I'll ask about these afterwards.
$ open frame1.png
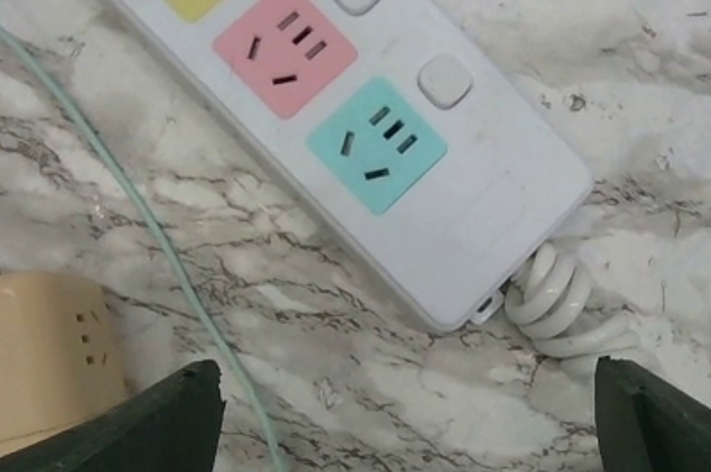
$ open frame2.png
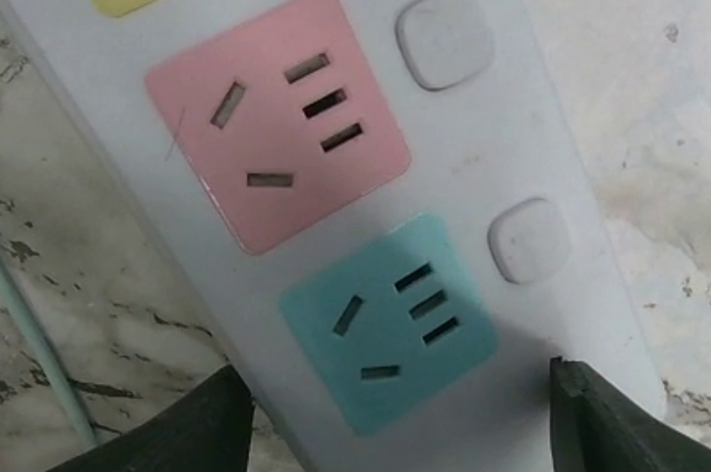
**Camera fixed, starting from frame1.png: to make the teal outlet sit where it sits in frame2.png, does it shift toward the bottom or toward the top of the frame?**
Toward the bottom

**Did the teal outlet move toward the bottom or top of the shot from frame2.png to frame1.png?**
Top

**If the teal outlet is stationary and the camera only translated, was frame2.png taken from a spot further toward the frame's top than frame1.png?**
Yes

